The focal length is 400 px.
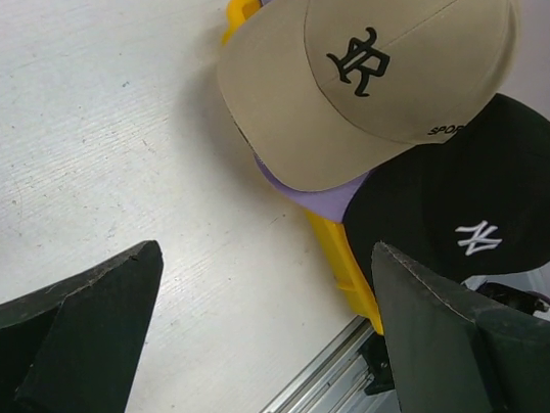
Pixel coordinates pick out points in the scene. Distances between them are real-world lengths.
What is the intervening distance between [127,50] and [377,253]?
0.32m

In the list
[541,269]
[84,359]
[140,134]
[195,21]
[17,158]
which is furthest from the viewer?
[541,269]

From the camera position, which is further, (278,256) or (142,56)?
(278,256)

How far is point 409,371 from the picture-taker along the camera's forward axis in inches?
4.18

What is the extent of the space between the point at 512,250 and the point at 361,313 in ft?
0.57

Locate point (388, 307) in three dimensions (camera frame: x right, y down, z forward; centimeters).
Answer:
(3.6, 3.2, 12.7)

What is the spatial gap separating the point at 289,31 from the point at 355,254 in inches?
8.05

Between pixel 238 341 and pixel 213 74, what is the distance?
270 mm

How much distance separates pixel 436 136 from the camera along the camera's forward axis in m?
0.36

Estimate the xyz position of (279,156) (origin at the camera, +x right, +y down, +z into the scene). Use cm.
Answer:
(0.4, -4.0, 32.7)

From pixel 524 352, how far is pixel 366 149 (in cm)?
30.9

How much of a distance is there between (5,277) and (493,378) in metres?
0.34

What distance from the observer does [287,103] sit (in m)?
0.32

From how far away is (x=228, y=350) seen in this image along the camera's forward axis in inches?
15.58

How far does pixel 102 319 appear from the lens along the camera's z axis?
4.07 inches

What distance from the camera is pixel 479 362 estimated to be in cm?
6.8

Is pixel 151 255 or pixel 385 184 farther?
pixel 385 184

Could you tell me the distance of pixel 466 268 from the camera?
37.7cm

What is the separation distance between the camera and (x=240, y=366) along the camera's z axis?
40.1cm

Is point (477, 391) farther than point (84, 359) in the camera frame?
No

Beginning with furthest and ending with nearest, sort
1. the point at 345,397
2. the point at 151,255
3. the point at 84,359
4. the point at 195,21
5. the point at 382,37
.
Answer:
the point at 345,397
the point at 195,21
the point at 382,37
the point at 151,255
the point at 84,359

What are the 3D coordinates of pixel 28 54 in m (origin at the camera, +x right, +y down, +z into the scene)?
(-0.200, -0.123, 0.323)

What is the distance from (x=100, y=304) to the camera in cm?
10.3
